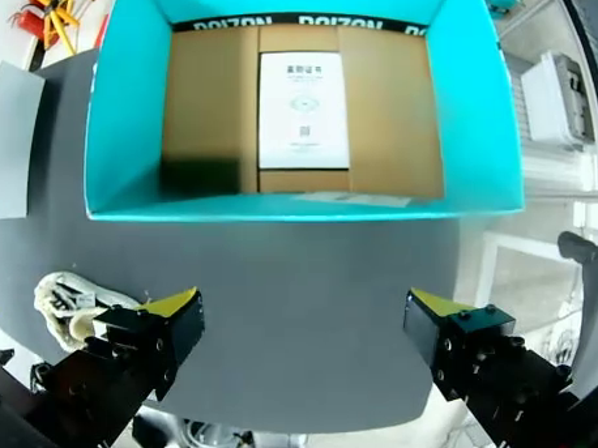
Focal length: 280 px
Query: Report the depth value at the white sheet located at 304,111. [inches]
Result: approx. 13.6 in
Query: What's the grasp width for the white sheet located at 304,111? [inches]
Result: approx. 4.3 in
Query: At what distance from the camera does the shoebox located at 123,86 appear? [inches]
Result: approx. 9.3 in
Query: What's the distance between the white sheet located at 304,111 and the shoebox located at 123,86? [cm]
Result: approx. 22.6 cm
